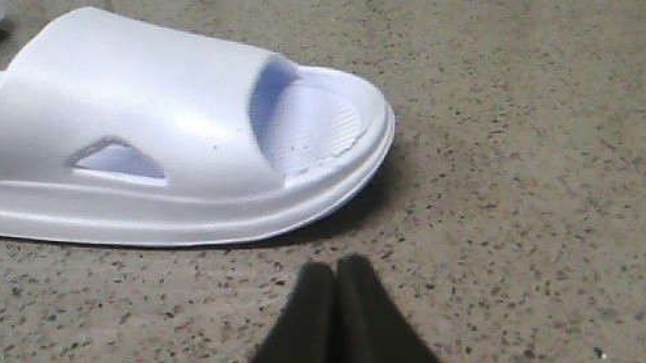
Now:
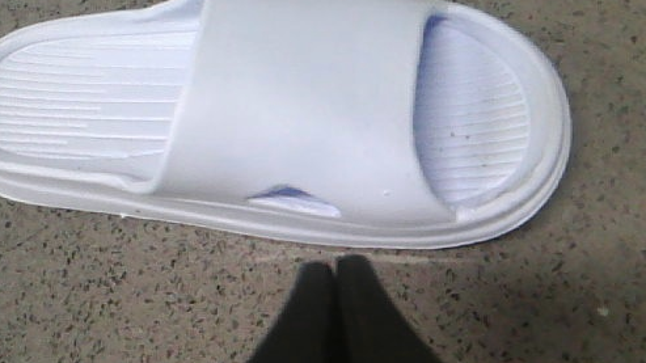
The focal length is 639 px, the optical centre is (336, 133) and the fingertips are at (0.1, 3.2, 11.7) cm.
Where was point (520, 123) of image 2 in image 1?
[351, 129]
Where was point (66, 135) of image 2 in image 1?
out of view
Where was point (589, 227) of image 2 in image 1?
[417, 226]
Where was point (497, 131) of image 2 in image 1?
[331, 139]
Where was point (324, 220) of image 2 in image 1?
[149, 195]
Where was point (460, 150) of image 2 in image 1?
[298, 156]
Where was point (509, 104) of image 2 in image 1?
[343, 120]
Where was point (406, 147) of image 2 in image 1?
[240, 115]
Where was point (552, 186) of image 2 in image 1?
[377, 160]
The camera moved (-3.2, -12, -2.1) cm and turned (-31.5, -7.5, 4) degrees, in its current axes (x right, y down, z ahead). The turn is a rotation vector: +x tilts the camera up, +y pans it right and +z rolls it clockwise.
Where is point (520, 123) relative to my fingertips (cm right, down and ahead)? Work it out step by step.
Match in image 1: (351, 129)
Lens distortion: small
Corrected for the turn = (351, 129) rotated by (31.5, 7.5, -4) degrees = (433, -272)
Disparity in y = -272 - 123 = -395 px
Pixels from centre = -272 - 133 = -405 px
Depth = (focal length * move down - pixels from centre * move ahead) / disparity = (639 * (-12) - (-405) * (-2.1)) / (-395) = (-7668 - 850.5) / (-395) = -8518.5 / (-395) = 21.6 cm
Right of the camera = (x - centre x) * depth / focal length = (520 - 336) * 21.6 / 639 = 6.2 cm
Down from the camera = (y - centre y) * depth / focal length = (123 - 133) * 21.6 / 639 = -0.3 cm
Offset = (right, down, depth) - fingertips = (6.2, -0.3, 21.6) - (0.1, 3.2, 11.7) = (6.1, -3.5, 9.9) cm
Between the fingers? no
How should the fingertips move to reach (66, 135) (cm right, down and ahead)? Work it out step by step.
Match in image 1: out of view, so can't triangulate
Depth by eye ≈ 25.4 cm
Right of the camera = (x - centre x) * depth / focal length = (66 - 336) * 25.4 / 639 = -10.7 cm
Down from the camera = (y - centre y) * depth / focal length = (135 - 133) * 25.4 / 639 = 0.1 cm
Offset = (right, down, depth) - fingertips = (-10.7, 0.1, 25.4) - (0.1, 3.2, 11.7) = (-10.8, -3.1, 13.7) cm
Between the fingers? no
